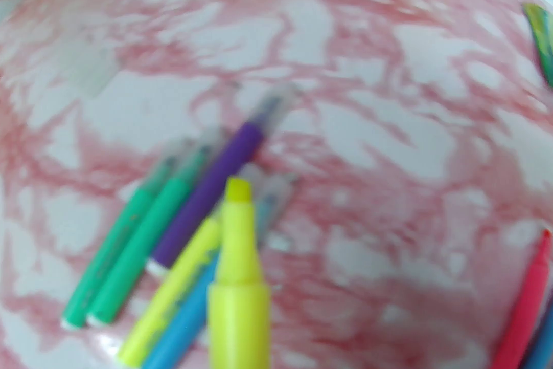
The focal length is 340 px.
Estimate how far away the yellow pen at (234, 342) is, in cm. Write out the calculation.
Actual size: about 1.5 cm
Edges: (208, 342), (271, 342)
Apparent size = 271 - 208 = 63 px
Distance from the camera = focal length * actual size / apparent size = 340 * 1.5 / 63 = 8.1 cm
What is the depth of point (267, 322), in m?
0.081
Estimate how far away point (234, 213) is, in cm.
8.4
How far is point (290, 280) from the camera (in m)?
0.173
